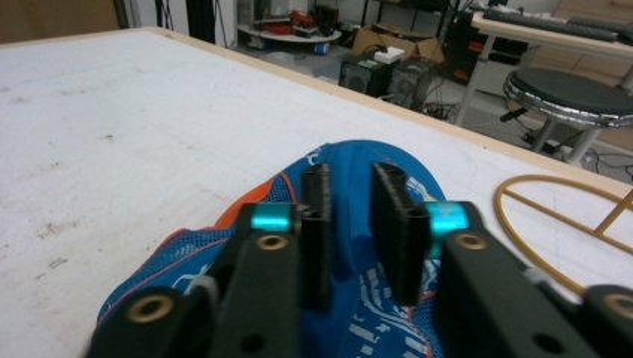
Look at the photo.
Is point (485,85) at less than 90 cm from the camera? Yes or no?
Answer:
no
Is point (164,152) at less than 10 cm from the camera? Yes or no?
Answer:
no
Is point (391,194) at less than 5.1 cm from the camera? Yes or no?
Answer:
no
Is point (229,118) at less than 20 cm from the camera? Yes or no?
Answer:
no
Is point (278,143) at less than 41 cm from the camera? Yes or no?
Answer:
yes
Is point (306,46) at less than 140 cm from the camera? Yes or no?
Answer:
no
